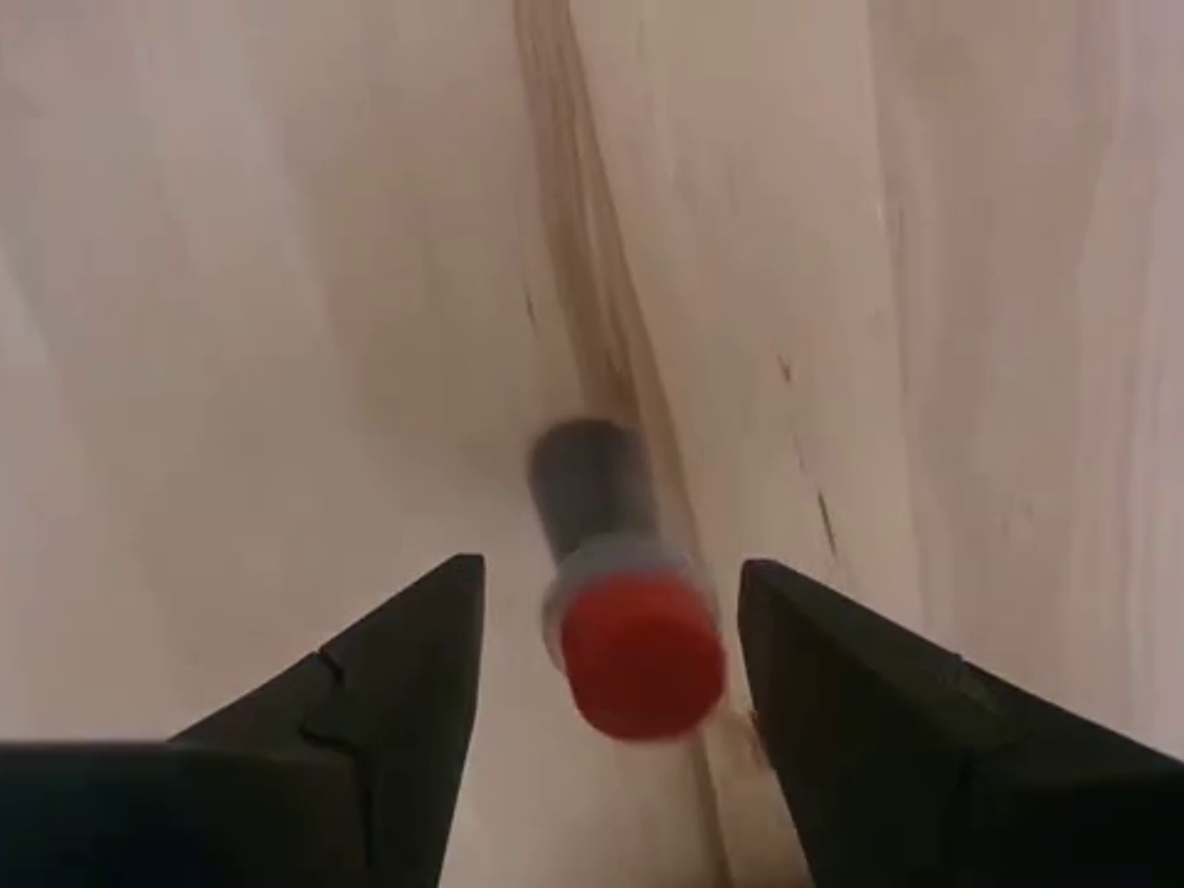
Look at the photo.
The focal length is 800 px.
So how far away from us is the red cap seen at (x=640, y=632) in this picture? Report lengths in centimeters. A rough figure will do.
8 cm
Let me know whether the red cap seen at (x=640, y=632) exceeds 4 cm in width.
no
